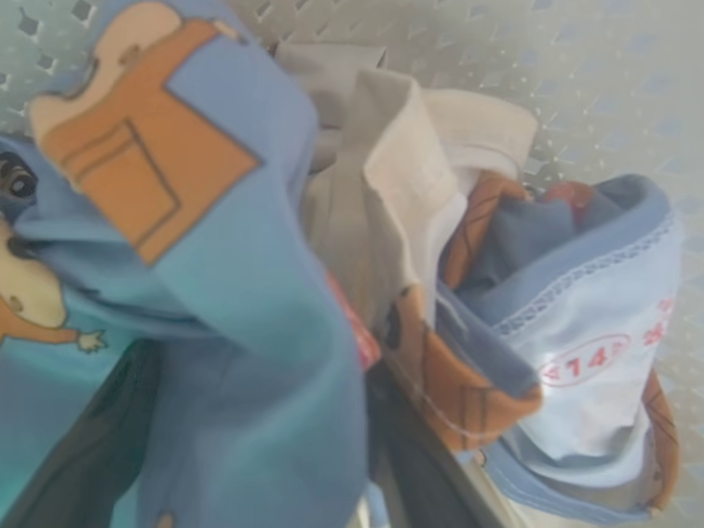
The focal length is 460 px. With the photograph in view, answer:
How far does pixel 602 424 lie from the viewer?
0.166 m

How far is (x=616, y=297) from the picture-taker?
13.6 cm

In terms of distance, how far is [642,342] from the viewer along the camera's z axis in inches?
5.87

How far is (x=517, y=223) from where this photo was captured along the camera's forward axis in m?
0.142

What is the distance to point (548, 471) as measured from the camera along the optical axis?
16.7cm

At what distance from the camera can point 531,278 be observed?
0.131 m

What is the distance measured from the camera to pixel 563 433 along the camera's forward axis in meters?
0.162
